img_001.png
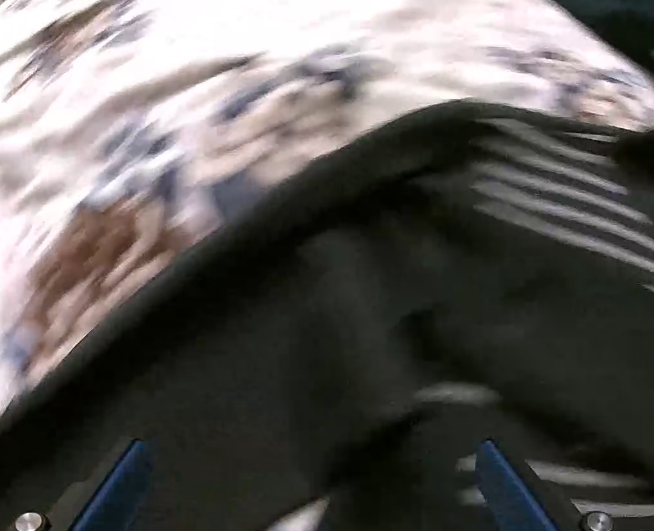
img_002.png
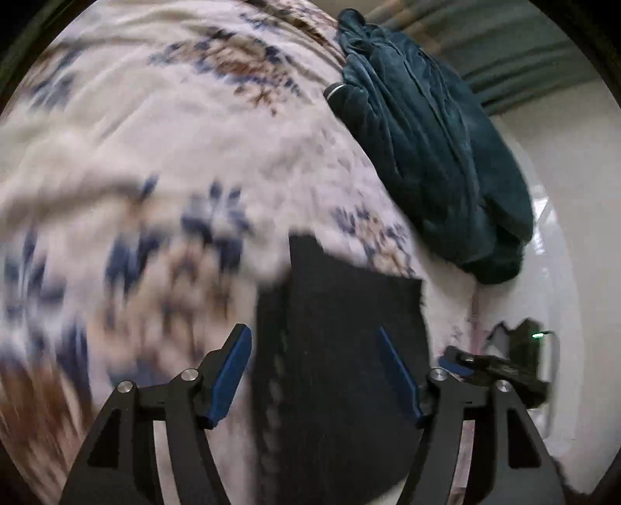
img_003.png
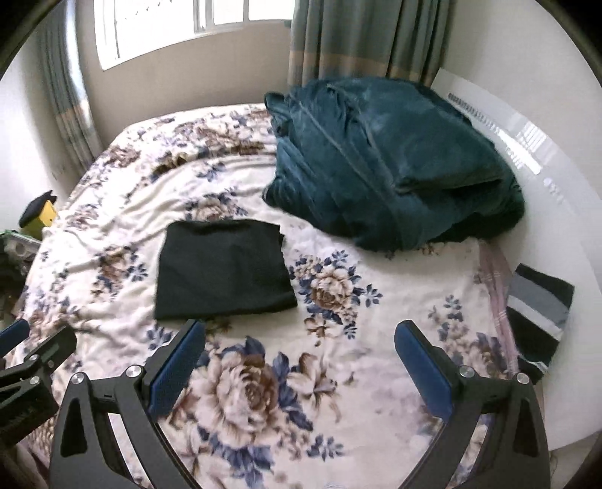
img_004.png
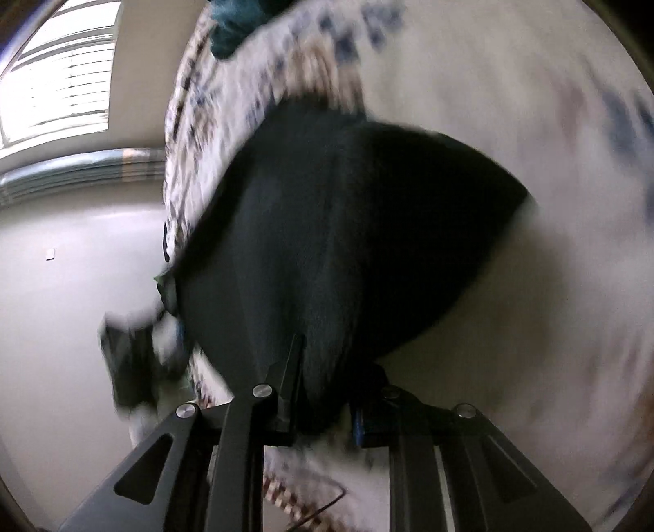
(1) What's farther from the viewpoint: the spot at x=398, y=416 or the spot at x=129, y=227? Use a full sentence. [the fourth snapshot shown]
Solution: In terms of distance to the camera, between the spot at x=398, y=416 and the spot at x=129, y=227 the larger belongs to the spot at x=129, y=227.
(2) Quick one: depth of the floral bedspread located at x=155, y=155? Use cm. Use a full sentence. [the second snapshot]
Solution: In camera coordinates, the floral bedspread located at x=155, y=155 has a depth of 15 centimeters.
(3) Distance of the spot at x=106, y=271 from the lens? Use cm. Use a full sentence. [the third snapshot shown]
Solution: Measured from the camera, the spot at x=106, y=271 is 42 centimeters away.
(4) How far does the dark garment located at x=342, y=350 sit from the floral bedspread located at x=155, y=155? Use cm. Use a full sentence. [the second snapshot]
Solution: The 3D distance between the floral bedspread located at x=155, y=155 and the dark garment located at x=342, y=350 comes to 25 centimeters.
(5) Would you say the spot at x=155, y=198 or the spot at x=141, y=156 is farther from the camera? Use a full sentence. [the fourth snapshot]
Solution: Of the two, the spot at x=155, y=198 and the spot at x=141, y=156, the farther is the spot at x=155, y=198.
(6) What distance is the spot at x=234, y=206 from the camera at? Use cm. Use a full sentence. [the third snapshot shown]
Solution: The spot at x=234, y=206 has a depth from the camera of 57 centimeters.
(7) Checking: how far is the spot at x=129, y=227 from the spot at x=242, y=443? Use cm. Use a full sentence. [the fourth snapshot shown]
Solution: The 3D distance between the spot at x=129, y=227 and the spot at x=242, y=443 comes to 224 centimeters.
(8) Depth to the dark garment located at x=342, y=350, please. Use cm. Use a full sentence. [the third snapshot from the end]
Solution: The dark garment located at x=342, y=350 is at a depth of 22 centimeters.
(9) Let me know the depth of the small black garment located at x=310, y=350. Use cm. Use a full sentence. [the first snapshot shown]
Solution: The camera sees the small black garment located at x=310, y=350 at a depth of 19 centimeters.
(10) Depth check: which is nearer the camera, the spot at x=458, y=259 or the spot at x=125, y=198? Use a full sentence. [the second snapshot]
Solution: Of the two, the spot at x=458, y=259 and the spot at x=125, y=198, the one nearest the camera is the spot at x=125, y=198.
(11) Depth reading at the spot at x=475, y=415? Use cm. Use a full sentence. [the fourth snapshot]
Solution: The camera's distance to the spot at x=475, y=415 comes out to 6 centimeters.
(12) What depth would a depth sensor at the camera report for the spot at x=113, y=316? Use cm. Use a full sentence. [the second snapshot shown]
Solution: The spot at x=113, y=316 lies at roughly 11 centimeters from the camera.
